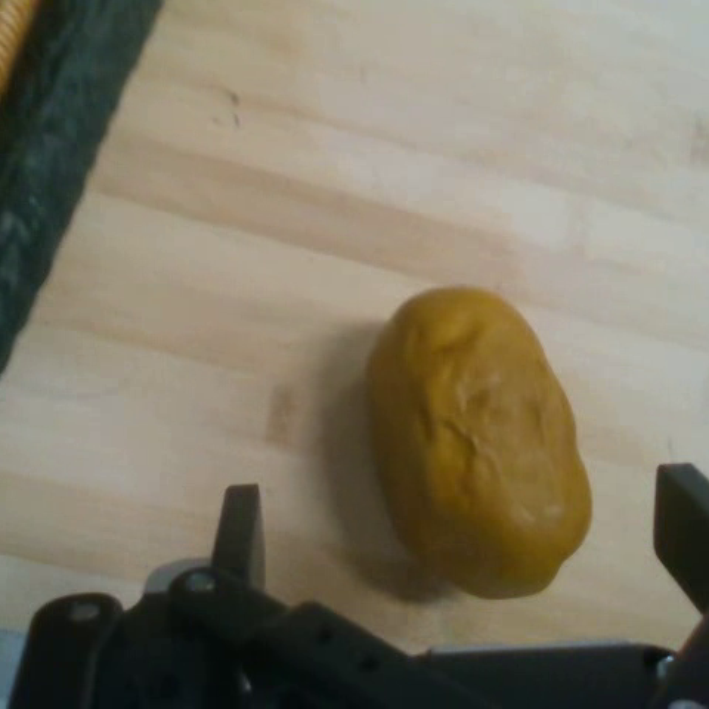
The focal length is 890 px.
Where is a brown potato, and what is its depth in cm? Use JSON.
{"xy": [477, 439], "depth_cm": 24.4}
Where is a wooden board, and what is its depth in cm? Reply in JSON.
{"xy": [408, 163], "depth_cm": 32.1}
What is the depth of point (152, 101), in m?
0.308
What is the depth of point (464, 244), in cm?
31.8
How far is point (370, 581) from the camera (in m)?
0.285
